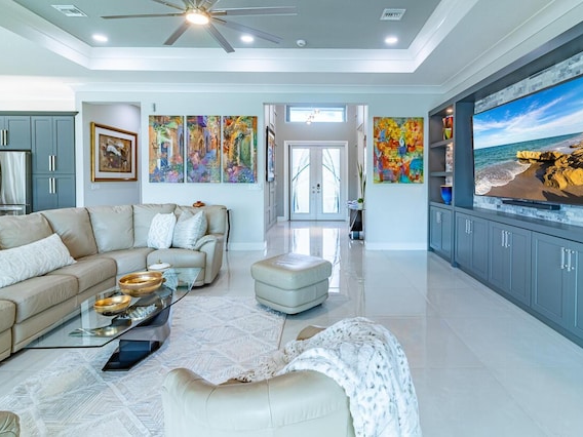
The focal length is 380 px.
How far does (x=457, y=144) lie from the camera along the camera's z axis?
5552mm

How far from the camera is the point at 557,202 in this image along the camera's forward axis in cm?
356

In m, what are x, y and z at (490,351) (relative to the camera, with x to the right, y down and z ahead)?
(1.50, 1.00, 2.85)

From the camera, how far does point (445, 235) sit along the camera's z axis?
5935 mm

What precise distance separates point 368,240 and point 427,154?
188 cm

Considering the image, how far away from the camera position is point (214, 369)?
2576 millimetres

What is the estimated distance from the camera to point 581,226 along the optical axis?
11.2 ft

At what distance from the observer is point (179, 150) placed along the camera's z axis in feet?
22.6

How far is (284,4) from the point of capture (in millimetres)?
4348

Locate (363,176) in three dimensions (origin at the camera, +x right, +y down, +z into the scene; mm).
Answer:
(1630, -936, 8527)

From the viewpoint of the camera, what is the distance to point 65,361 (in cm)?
269

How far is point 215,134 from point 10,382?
515cm

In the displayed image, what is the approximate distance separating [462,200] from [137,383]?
4890 mm

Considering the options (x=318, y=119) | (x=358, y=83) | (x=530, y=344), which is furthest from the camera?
(x=318, y=119)

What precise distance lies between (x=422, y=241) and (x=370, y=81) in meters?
3.00

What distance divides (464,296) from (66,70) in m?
6.49

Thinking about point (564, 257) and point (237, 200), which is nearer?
point (564, 257)

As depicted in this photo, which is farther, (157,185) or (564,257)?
(157,185)

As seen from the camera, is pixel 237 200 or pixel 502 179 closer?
pixel 502 179

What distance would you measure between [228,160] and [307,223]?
4.71m

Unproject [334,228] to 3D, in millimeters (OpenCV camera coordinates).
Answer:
(1131, 259, 10052)

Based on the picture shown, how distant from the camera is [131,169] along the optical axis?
28.2ft

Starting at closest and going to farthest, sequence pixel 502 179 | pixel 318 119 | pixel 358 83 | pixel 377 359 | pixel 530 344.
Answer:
pixel 377 359 < pixel 530 344 < pixel 502 179 < pixel 358 83 < pixel 318 119
